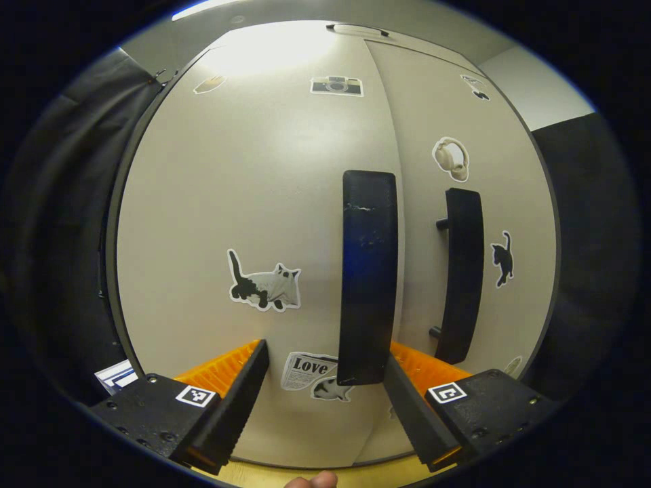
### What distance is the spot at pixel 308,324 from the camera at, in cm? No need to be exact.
~14 centimetres

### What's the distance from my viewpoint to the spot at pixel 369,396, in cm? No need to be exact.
~13 centimetres

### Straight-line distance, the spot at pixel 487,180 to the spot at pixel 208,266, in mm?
~249 millimetres

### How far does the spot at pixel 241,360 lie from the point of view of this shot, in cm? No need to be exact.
~11 centimetres

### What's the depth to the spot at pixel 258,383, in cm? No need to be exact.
~10 centimetres

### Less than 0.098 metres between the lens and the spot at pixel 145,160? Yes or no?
No

